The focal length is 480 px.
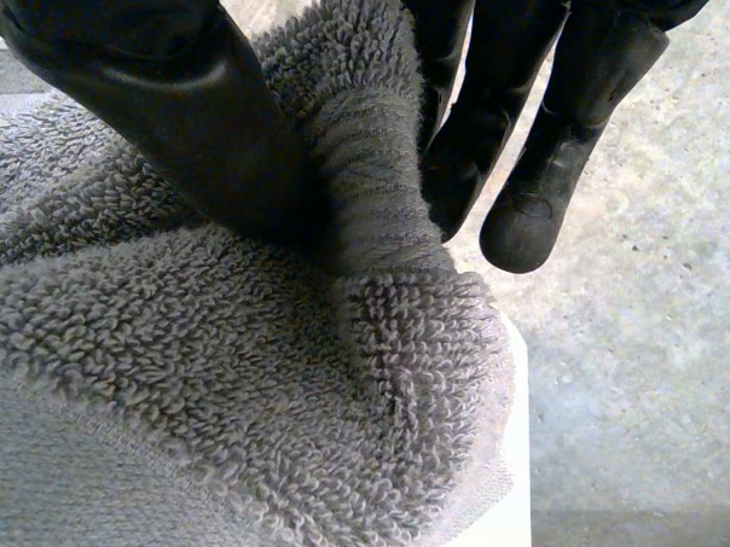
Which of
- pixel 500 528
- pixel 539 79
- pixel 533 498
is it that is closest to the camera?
pixel 500 528

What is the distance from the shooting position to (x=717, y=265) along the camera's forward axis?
65.8cm

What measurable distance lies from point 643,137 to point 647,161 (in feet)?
0.109

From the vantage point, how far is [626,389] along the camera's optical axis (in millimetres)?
761

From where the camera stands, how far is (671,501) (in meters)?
0.807

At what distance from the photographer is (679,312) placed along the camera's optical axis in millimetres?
694

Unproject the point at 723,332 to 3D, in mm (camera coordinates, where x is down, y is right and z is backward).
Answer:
(86, 523, -687)

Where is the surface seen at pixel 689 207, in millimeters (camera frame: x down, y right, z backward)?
(-91, 442, -642)

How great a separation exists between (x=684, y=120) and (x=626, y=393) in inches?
16.59

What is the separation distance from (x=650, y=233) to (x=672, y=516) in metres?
0.515

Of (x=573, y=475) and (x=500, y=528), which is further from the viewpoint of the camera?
(x=573, y=475)

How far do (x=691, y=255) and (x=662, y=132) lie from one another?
0.589ft

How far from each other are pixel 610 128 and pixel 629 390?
414 mm

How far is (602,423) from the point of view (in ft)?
2.603

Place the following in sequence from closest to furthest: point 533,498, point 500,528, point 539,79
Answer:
1. point 500,528
2. point 539,79
3. point 533,498

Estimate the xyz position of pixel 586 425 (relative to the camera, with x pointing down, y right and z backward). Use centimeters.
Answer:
(25.9, 37.7, -80.4)

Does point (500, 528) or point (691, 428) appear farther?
point (691, 428)

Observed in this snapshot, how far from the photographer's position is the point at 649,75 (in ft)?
1.972

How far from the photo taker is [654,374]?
73.9cm

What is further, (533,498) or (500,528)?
(533,498)

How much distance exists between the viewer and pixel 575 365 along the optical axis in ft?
2.532

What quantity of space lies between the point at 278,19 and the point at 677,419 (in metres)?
0.880

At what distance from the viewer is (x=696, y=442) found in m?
0.758
